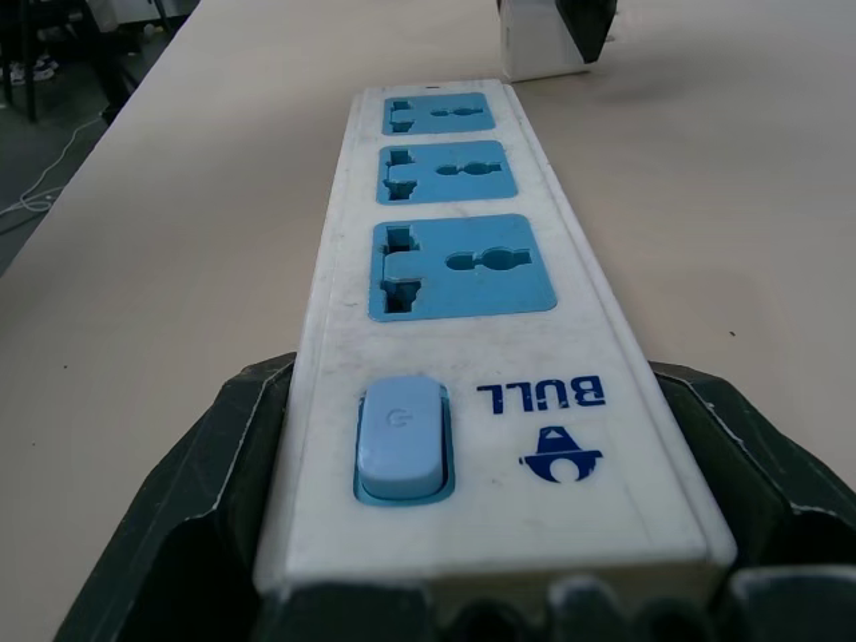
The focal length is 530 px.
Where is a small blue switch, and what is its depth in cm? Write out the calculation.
Position in the image: (399, 448)
Opposite edges: (400, 377), (400, 499)
Span in the image = 499 − 377 = 122 px
True span ≈ 1.6 cm
Distance from the camera = focal length × true span / span in the image = 530 × 1.6 / 122 = 7.0 cm
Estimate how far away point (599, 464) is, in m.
0.064
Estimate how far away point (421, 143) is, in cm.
14.2
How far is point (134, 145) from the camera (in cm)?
26.1
